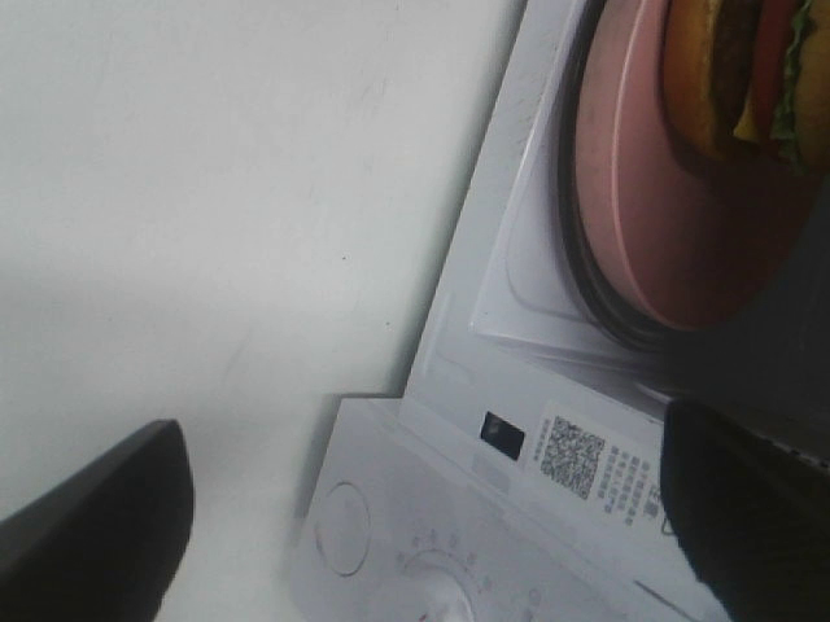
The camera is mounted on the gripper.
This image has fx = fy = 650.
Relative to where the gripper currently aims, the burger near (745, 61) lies 13.8 centimetres to the right and 6.3 centimetres up.
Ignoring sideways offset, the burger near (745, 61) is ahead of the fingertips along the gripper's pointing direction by 17.8 centimetres.
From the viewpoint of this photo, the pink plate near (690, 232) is 32.7 centimetres away.
